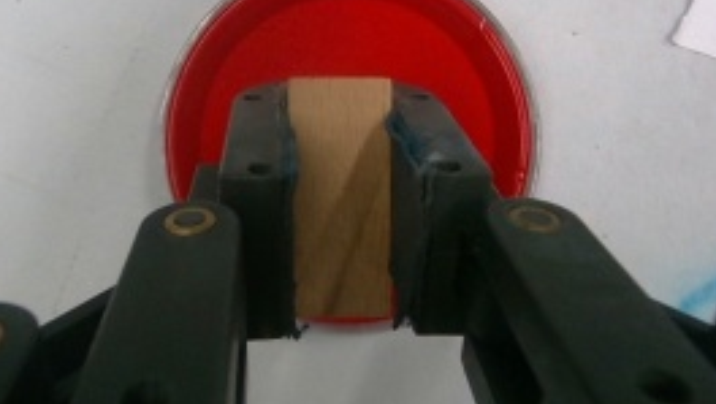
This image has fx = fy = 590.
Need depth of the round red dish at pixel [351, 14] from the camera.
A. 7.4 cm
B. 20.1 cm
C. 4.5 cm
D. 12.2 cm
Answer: D
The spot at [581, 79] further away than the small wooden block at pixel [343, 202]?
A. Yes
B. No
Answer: A
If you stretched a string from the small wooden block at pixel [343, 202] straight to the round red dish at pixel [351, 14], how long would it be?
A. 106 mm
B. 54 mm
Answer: B
